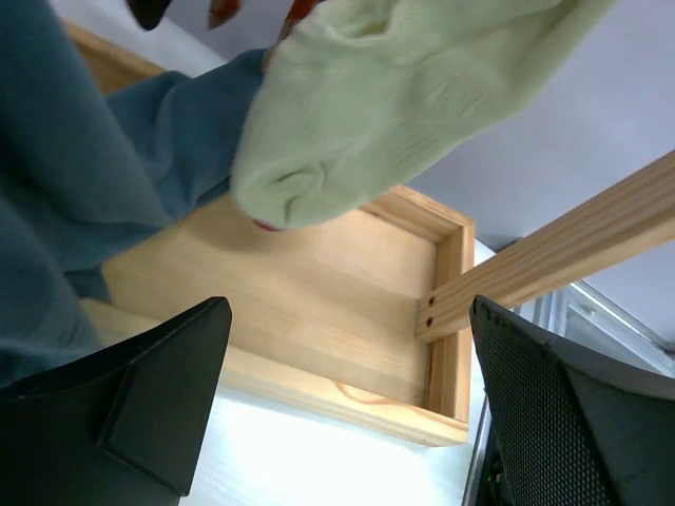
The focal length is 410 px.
<question>Measured from the camera, is the surface at (x=477, y=179) farther than the surface at (x=415, y=381)? True or false?</question>
<answer>True.</answer>
<question>Measured from the camera, is the surface at (x=570, y=357) farther than the surface at (x=399, y=320)? True or false?</question>
<answer>False.</answer>
<question>Measured from the camera, is the surface at (x=430, y=252) farther than the surface at (x=390, y=456)? True or false?</question>
<answer>True.</answer>
<question>What distance separates the surface at (x=532, y=127) from the camera?</question>
<answer>Its depth is about 43 centimetres.</answer>
